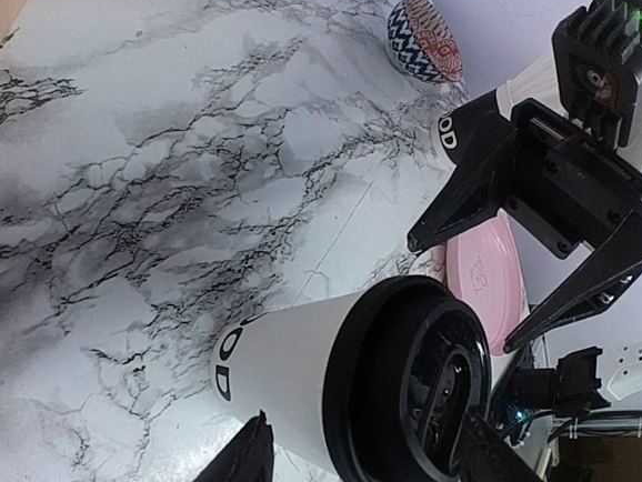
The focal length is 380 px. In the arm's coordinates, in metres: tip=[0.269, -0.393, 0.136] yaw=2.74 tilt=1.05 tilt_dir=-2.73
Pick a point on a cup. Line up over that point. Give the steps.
Cup: pixel (301, 372)
Spot straight below the gripper: (335, 429)
Offset right in the image ≈ 0.003 m
Offset up in the image ≈ 0.015 m
Image right, in the arm's axes = (cos(yaw), sin(yaw)) = (cos(2.74), sin(2.74)) = (-0.920, 0.391)
Image up, in the arm's axes = (-sin(yaw), cos(yaw)) = (-0.391, -0.920)
Move = offset right × image right + offset up × image up = 0.003 × (-0.920, 0.391) + 0.015 × (-0.391, -0.920) = (-0.009, -0.013) m
New position = tip + move = (0.269, -0.393) + (-0.009, -0.013) = (0.260, -0.406) m
Length of the move = √((-0.009)² + (-0.013)²) = 0.016 m
Already lined up (within 0.02 m)? 0.016 < 0.02, so yes
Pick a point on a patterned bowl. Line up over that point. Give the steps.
Patterned bowl: pixel (424, 54)
Spot straight below the gripper: (335, 429)
Offset right in the image ≈ 0.178 m
Offset up in the image ≈ 0.291 m
Image right, in the arm's axes = (cos(yaw), sin(yaw)) = (cos(2.74), sin(2.74)) = (-0.920, 0.391)
Image up, in the arm's axes = (-sin(yaw), cos(yaw)) = (-0.391, -0.920)
Move = offset right × image right + offset up × image up = 0.178 × (-0.920, 0.391) + 0.291 × (-0.391, -0.920) = (-0.278, -0.198) m
New position = tip + move = (0.269, -0.393) + (-0.278, -0.198) = (-0.009, -0.591) m
Length of the move = √((-0.278)² + (-0.198)²) = 0.341 m
Already lined up (within 0.02 m)? 0.341 ≥ 0.02, so no
